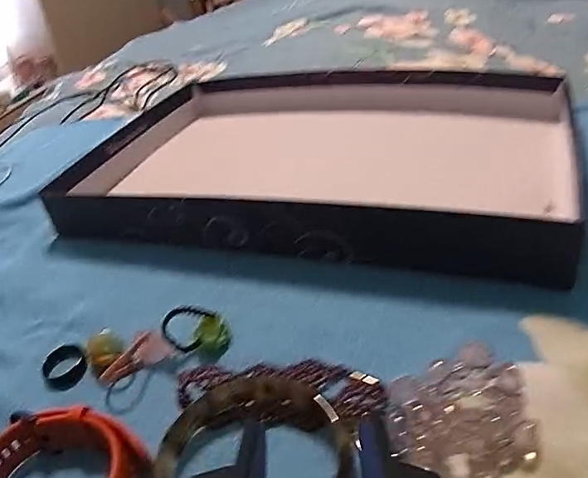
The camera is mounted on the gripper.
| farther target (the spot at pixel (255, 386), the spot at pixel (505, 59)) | The spot at pixel (505, 59). |
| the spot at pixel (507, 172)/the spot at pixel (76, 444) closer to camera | The spot at pixel (76, 444). |
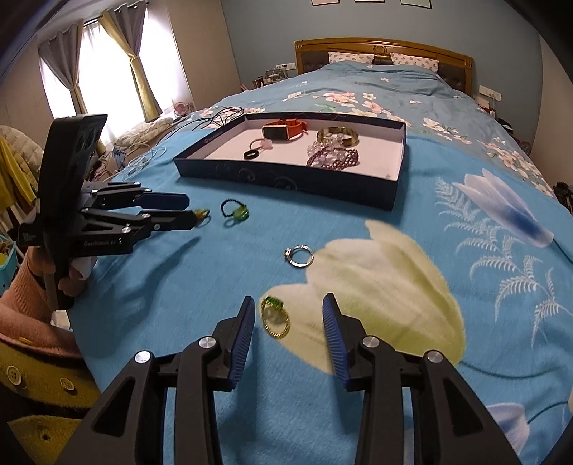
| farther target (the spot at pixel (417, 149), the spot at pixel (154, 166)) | The spot at pixel (154, 166). |
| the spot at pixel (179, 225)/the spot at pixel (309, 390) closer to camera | The spot at pixel (309, 390). |
